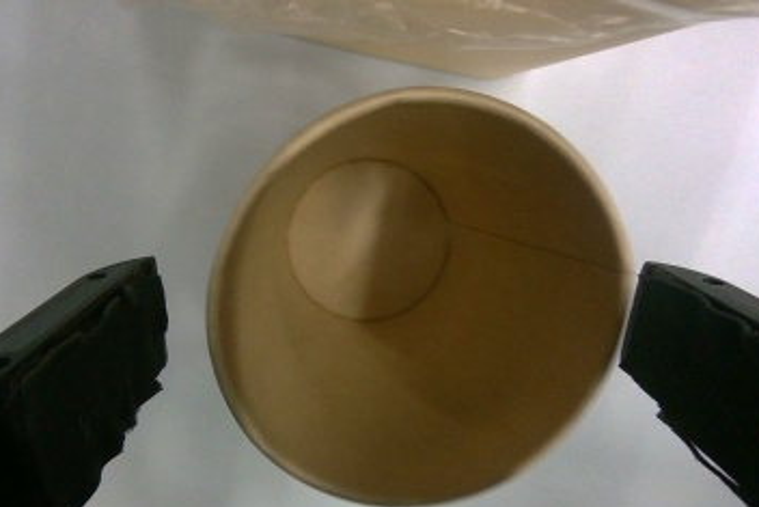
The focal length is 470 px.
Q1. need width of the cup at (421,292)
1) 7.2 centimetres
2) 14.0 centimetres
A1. 1

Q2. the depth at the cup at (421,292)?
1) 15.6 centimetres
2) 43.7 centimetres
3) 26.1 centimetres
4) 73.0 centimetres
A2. 1

